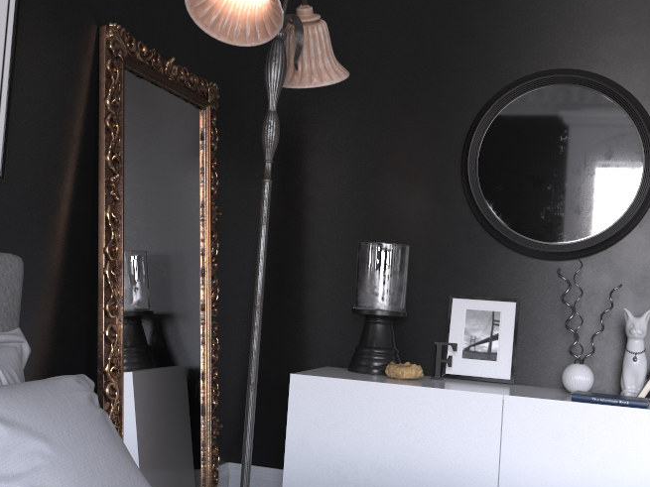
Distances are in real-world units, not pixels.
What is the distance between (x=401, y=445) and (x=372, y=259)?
912 mm

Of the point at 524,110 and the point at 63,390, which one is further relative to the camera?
the point at 524,110

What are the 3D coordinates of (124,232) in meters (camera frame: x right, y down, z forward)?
(-0.76, -0.04, 3.31)

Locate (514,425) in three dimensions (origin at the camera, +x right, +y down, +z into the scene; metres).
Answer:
(0.77, 0.74, 3.59)

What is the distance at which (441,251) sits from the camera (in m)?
4.39

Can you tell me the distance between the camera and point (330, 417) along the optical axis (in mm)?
3809

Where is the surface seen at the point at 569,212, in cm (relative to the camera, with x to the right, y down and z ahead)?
(116, -15, 420)

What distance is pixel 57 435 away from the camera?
73.8 inches

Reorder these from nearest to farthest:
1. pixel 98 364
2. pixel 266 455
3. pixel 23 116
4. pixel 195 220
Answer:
pixel 23 116, pixel 98 364, pixel 195 220, pixel 266 455

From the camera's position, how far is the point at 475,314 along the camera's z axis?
428cm

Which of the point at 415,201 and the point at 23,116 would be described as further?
the point at 415,201

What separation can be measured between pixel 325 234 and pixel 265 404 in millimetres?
942

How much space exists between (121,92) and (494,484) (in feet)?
7.04

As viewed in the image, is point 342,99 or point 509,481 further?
point 342,99

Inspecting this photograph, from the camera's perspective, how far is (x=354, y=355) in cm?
423

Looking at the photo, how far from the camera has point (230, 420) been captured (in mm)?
4639

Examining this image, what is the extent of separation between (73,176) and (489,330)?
2.12 m

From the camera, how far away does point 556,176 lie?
4225 millimetres

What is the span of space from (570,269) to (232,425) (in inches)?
74.9

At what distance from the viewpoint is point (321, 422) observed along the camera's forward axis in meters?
3.82

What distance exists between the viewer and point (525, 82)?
427 cm

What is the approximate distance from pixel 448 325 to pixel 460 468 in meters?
0.84

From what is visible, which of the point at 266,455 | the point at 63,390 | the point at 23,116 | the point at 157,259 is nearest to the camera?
the point at 63,390
